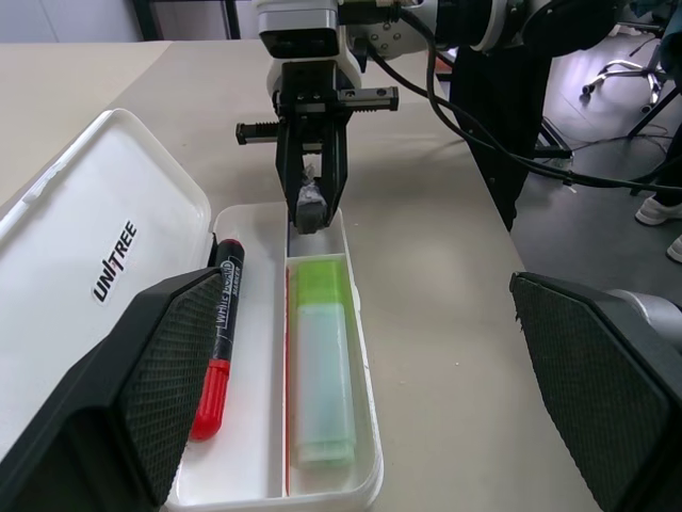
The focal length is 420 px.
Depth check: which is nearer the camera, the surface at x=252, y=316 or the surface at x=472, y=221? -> the surface at x=252, y=316
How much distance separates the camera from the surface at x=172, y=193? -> about 252 mm
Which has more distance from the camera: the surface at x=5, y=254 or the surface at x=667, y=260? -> the surface at x=667, y=260
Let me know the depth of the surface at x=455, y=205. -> about 321 mm
